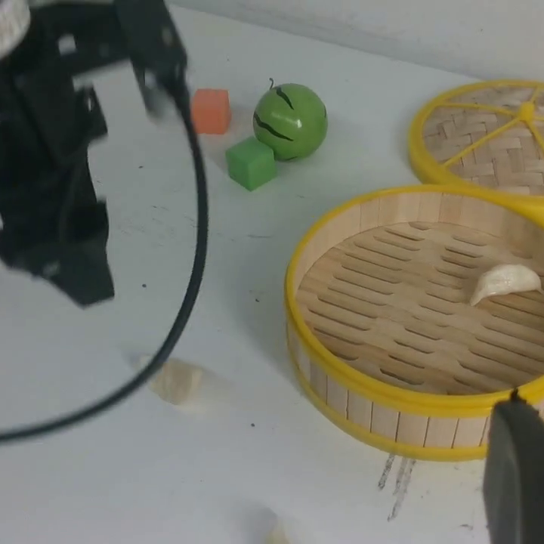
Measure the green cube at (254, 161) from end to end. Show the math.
True size ≈ 5.1 cm
Edge pixels: (229, 175), (272, 152)
Size in the image = sqrt((272 - 229)^2 + (175 - 152)^2) = 49 px
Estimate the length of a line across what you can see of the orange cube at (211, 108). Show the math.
True size ≈ 4.8 cm
Edge pixels: (211, 88), (211, 134)
Size in the image = 134 - 88 = 46 px
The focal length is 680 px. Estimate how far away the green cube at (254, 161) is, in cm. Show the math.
Depth = focal length * true size / size in the image = 680 * 5.1 / 49 = 70.8 cm
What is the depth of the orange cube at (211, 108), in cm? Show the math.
Depth = focal length * true size / size in the image = 680 * 4.8 / 46 = 71.0 cm
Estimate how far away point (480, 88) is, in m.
0.752
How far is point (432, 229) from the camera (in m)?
0.590
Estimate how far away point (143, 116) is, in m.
0.796
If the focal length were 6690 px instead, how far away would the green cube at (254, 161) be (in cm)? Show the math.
Depth = focal length * true size / size in the image = 6690 * 5.1 / 49 = 696.3 cm
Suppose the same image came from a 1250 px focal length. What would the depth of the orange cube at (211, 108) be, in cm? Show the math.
Depth = focal length * true size / size in the image = 1250 * 4.8 / 46 = 130.4 cm
